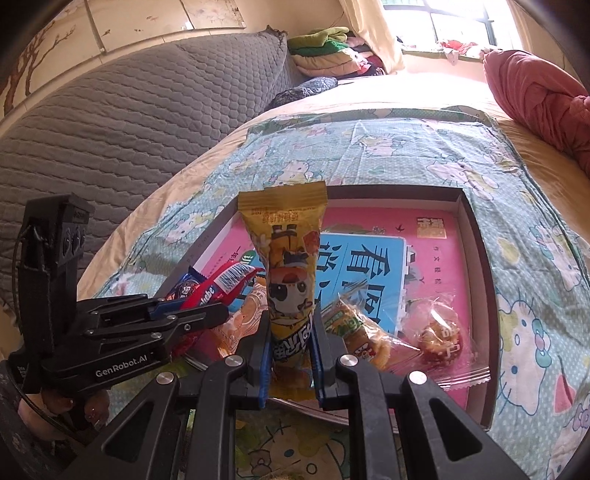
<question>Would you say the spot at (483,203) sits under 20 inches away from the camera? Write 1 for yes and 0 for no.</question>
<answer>1</answer>
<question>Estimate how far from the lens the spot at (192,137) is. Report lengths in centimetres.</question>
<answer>It's roughly 71.9 centimetres from the lens.</answer>
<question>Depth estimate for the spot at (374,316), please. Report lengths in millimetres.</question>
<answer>About 158 millimetres from the camera.</answer>
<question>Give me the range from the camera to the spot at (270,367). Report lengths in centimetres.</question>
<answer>That's 8.6 centimetres.</answer>
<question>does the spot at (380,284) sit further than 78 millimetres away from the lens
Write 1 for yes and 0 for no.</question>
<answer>1</answer>
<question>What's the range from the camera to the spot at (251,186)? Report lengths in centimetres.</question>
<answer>Its depth is about 40.3 centimetres.</answer>
